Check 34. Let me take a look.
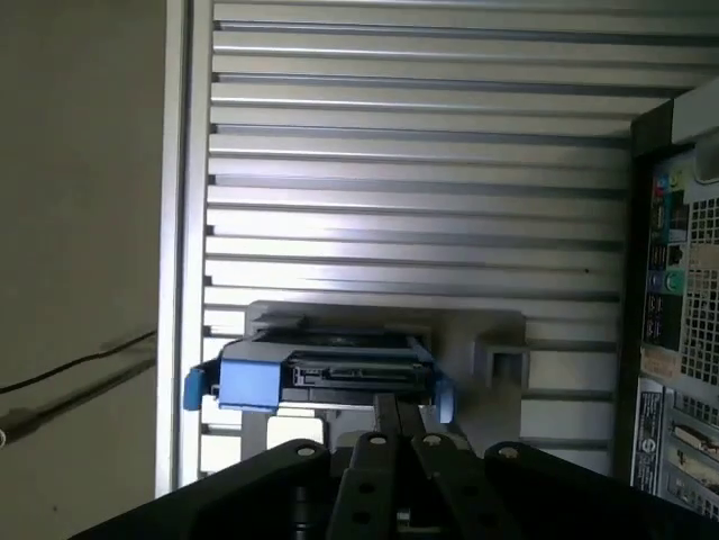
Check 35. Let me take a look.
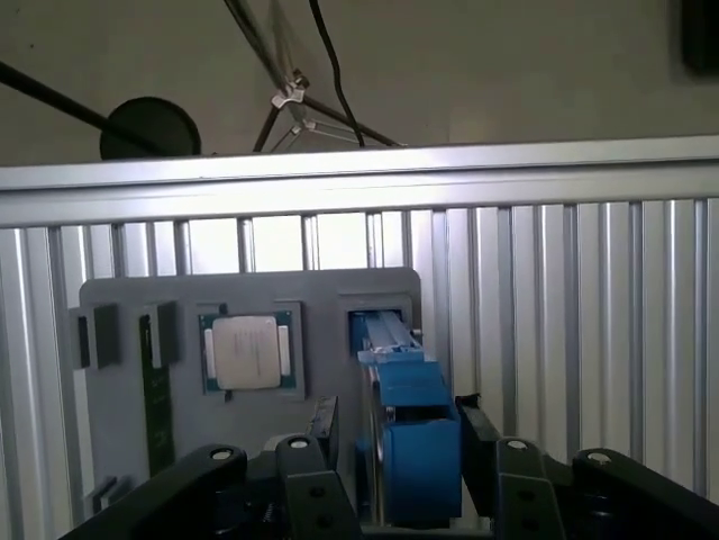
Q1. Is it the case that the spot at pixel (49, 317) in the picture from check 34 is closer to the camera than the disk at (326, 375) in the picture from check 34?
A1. No

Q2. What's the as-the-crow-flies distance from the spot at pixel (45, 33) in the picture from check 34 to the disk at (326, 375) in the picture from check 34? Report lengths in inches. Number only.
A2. 56.3

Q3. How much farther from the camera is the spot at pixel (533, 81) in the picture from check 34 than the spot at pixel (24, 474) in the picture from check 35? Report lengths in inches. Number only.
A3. 2.6

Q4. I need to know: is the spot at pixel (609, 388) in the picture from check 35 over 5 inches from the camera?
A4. Yes

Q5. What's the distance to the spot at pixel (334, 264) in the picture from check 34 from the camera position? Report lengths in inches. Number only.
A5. 13.7

